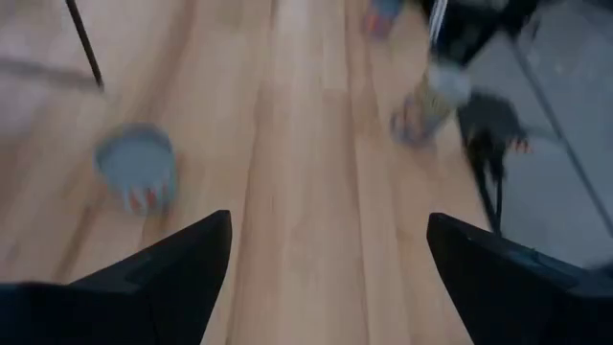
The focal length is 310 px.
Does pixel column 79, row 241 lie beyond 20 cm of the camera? Yes.
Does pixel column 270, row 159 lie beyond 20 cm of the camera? Yes.
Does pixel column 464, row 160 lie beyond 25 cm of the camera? Yes.
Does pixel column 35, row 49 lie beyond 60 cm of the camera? No.
